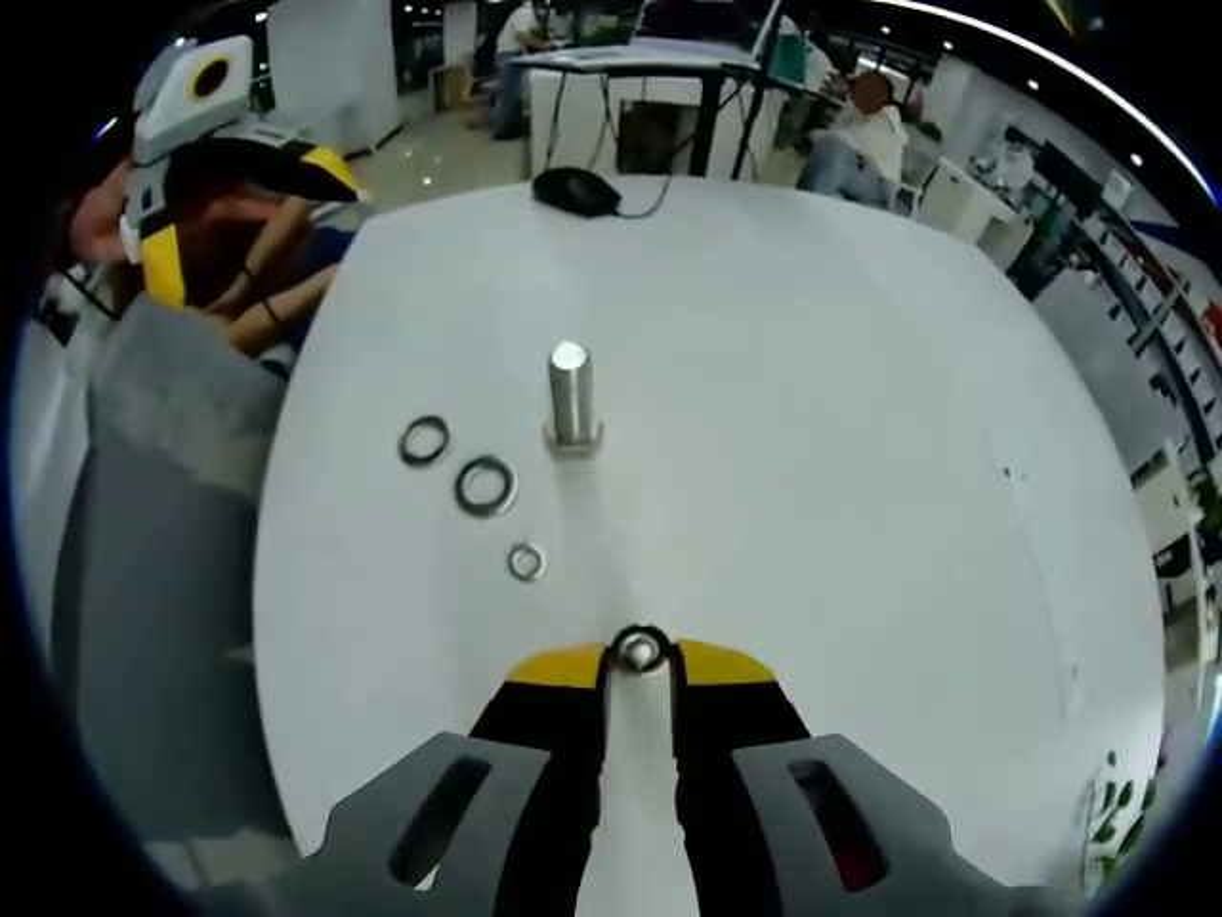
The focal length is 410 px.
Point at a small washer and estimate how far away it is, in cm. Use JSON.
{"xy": [482, 467], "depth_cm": 21.8}
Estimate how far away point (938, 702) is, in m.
0.162
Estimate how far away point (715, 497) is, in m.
0.220
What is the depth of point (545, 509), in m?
0.210
